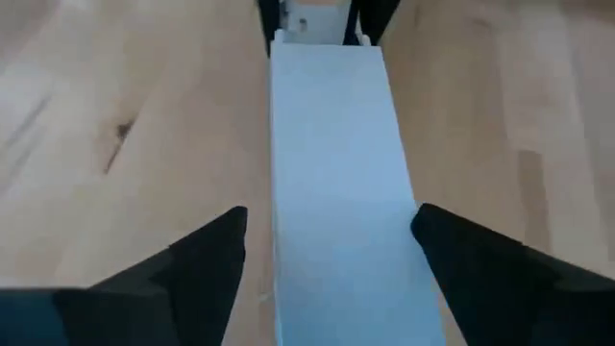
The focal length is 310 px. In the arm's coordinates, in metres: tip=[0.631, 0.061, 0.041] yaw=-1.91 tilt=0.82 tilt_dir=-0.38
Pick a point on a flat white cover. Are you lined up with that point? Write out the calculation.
Flat white cover: at (335, 183)
Where the gripper would land if it went straight down: (334, 227)
Offset right in the picture ~ 0.000 m
Offset up in the picture ~ 0.014 m
Picture right, in the arm's axes = (cos(yaw), sin(yaw)) = (cos(-1.91), sin(-1.91)) = (-0.333, -0.943)
Picture up, in the arm's axes = (-sin(yaw), cos(yaw)) = (0.943, -0.333)
Move = offset right * picture right + offset up * picture up = 0.000 * (-0.333, -0.943) + 0.014 * (0.943, -0.333) = (0.013, -0.005) m
Target = tip + move = (0.631, 0.061) + (0.013, -0.005) = (0.644, 0.056) m
Length of the move = sqrt(0.013**2 + (-0.005)**2) = 0.014 m
Lined up (within 0.02 m)? 0.014 < 0.02, so yes
